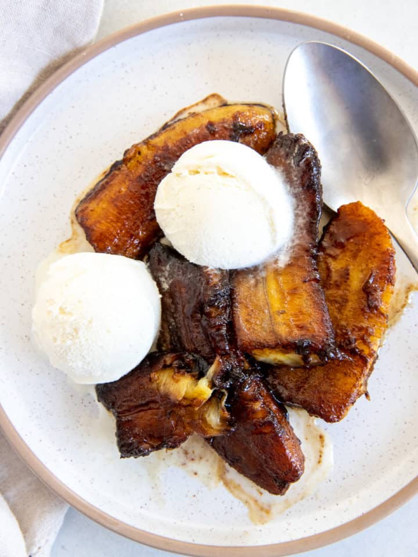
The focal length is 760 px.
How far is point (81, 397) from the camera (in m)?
0.30
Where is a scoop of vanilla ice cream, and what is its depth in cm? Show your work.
Location: (224, 206)
Endpoints: (161, 181), (291, 232)
Span in pixels = √((291 − 161)² + (232 − 181)²) = 140 px
Physical span ≈ 4.9 cm
Depth = focal length × physical span / span in pixels = 760 × 4.9 / 140 = 26.6 cm
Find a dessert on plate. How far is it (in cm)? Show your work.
Location: (219, 292)
Endpoints: (208, 98), (240, 472)
Span in pixels = √((240 − 208)² + (472 − 98)²) = 375 px
Physical span ≈ 13.6 cm
Depth = focal length × physical span / span in pixels = 760 × 13.6 / 375 = 27.6 cm
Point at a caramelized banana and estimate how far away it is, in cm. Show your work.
Location: (292, 285)
Endpoints: (278, 363), (301, 135)
Span in pixels = √((301 − 278)² + (363 − 135)²) = 229 px
Physical span ≈ 8.3 cm
Depth = focal length × physical span / span in pixels = 760 × 8.3 / 229 = 27.5 cm
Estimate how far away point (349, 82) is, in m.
0.29
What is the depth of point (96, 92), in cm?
30.3
